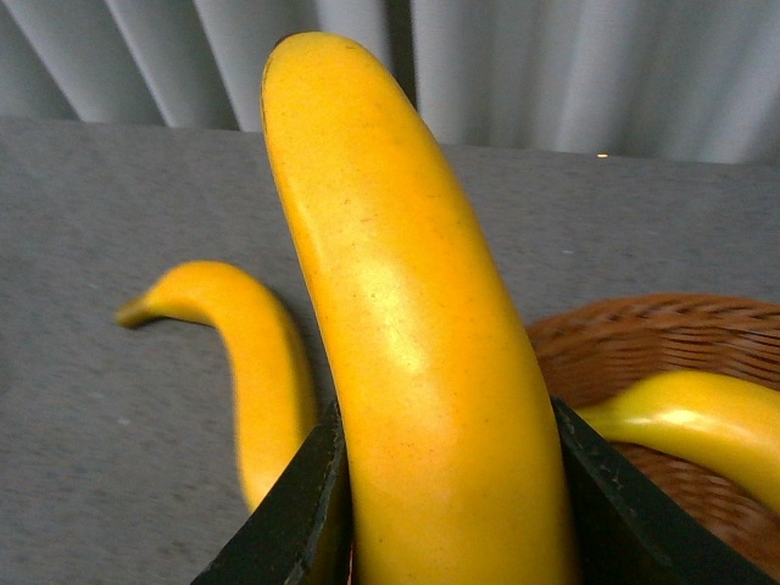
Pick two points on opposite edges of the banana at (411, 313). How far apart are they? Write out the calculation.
True size: about 3.3 cm
Edge pixels: (321, 332), (507, 293)
Apparent size = sqrt((507 - 321)^2 + (332 - 293)^2) = 190 px
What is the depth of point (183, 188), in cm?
39.9
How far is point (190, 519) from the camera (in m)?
0.23
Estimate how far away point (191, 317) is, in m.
0.29
